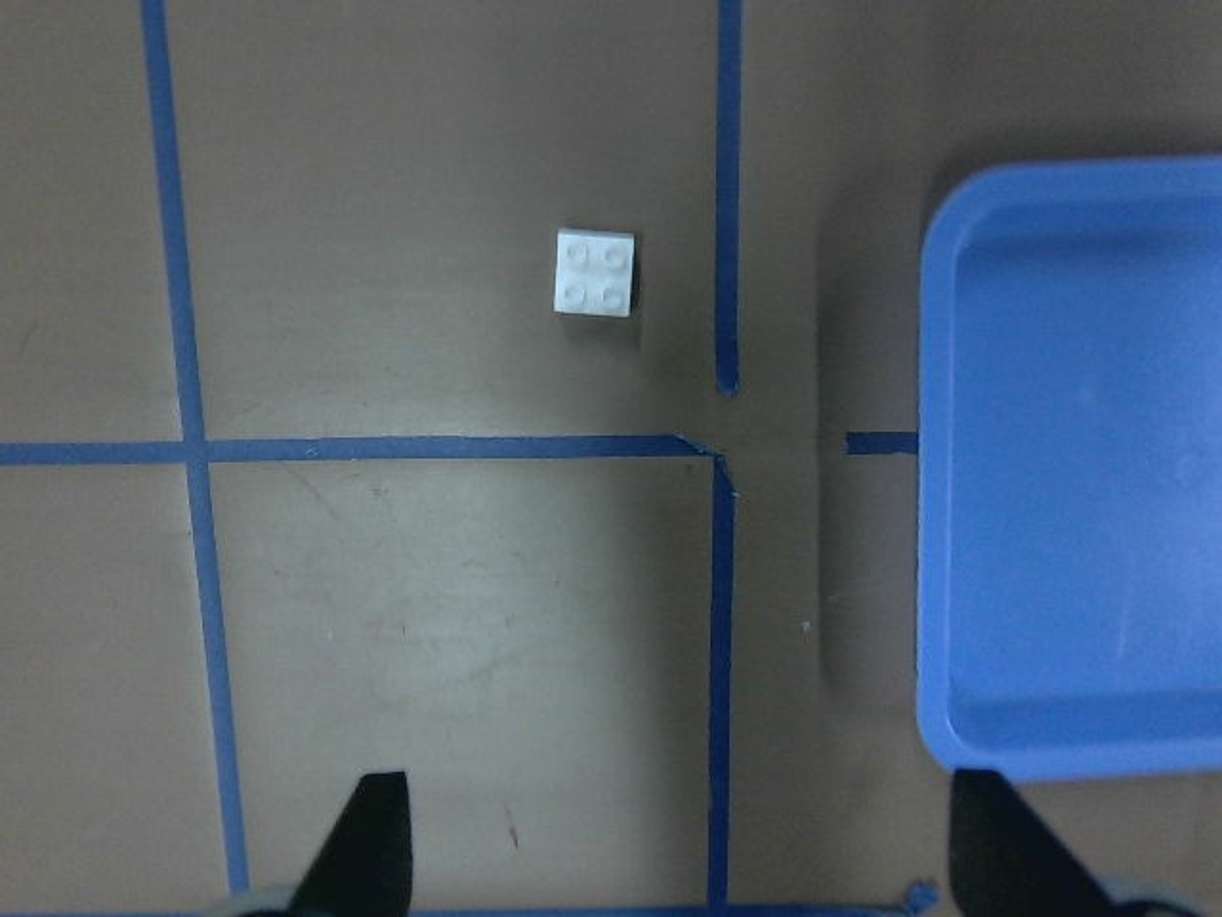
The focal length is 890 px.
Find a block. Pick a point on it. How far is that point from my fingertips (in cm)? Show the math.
Where the fingertips would meet: pixel (684, 779), depth ≈ 16.0 cm
Block: pixel (592, 258), depth ≈ 37.3 cm
Ahead = object depth - fingertip depth = 37.3 - 16.0 = 21.3 cm
Right of the fingertips ≈ -2.2 cm
Down from the fingertips ≈ -14.3 cm
Distance = sqrt(ahead^2 + right^2 + down^2) = sqrt(21.3^2 + (-2.2)^2 + (-14.3)^2) = 25.7 cm
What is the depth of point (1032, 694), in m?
0.430
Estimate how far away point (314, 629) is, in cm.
42.0
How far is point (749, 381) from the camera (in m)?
0.400
